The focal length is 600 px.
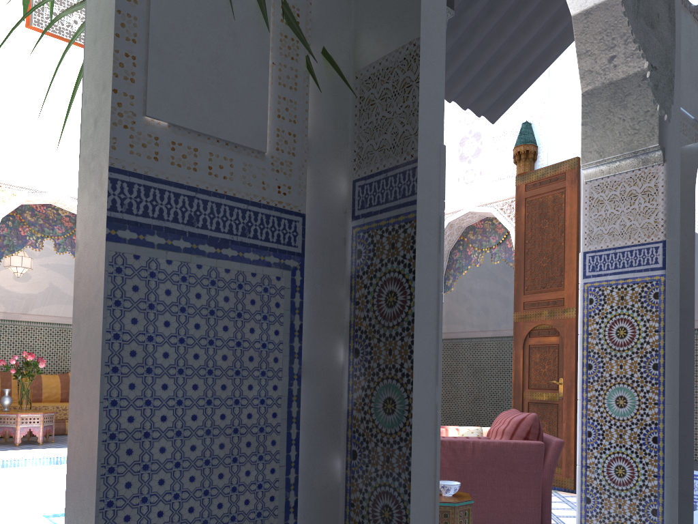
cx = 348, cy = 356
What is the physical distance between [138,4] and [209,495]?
91 cm

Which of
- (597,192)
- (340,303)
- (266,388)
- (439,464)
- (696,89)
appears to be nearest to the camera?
(439,464)

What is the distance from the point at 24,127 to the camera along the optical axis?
5.12 m

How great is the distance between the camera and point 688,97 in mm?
2730

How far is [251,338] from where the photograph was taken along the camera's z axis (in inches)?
47.9

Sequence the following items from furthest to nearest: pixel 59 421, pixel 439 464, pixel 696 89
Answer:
pixel 59 421
pixel 696 89
pixel 439 464

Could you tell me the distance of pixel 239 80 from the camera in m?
1.20

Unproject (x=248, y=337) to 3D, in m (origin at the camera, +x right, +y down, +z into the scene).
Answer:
(-0.20, -0.04, 1.21)

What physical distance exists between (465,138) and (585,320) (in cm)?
384

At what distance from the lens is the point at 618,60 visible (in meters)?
1.99

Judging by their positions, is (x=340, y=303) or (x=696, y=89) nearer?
(x=340, y=303)

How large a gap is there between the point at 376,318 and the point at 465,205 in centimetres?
438

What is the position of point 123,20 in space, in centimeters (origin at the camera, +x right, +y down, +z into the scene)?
(-40, -59, 105)

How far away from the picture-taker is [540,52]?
8.73 ft

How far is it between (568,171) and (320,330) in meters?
3.86

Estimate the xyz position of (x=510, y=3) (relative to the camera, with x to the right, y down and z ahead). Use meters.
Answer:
(0.64, -1.41, 2.38)

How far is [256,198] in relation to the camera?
123 centimetres

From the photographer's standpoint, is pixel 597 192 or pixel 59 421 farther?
pixel 59 421

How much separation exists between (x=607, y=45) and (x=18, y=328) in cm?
708

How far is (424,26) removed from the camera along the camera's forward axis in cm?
114

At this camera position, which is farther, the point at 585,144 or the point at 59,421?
the point at 59,421

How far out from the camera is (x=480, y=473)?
301 centimetres

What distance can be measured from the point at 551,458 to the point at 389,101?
2248 millimetres
